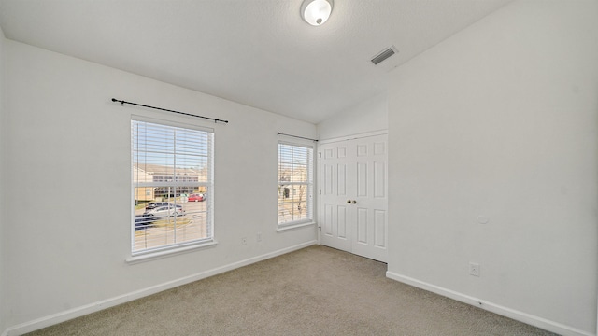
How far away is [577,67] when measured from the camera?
198 centimetres

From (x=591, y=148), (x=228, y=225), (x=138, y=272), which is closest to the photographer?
(x=591, y=148)

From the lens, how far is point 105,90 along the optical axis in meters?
2.34

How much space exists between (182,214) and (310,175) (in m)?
2.36

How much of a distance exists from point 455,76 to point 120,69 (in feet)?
11.6

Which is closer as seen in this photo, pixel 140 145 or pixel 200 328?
pixel 200 328

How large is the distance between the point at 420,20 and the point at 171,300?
148 inches

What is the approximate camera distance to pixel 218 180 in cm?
316

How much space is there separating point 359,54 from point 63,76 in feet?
9.53

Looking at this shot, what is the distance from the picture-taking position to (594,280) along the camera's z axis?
6.17ft

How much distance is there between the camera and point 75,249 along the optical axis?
2.17m

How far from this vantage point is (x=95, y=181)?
2.28 m

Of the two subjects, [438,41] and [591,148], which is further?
[438,41]

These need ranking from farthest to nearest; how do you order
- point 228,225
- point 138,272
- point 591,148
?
point 228,225
point 138,272
point 591,148

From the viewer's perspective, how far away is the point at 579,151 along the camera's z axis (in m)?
1.96

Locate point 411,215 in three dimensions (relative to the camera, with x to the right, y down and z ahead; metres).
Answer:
(1.38, 0.58, 2.89)

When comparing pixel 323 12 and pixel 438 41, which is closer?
pixel 323 12

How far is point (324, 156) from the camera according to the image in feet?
14.5

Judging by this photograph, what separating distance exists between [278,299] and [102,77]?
9.38 ft

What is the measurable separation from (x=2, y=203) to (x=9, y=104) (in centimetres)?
81

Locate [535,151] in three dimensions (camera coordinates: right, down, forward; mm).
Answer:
(2134, -147, 2133)

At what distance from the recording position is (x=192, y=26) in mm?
2039

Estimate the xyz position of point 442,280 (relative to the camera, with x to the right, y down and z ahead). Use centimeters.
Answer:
(159, 125, 263)
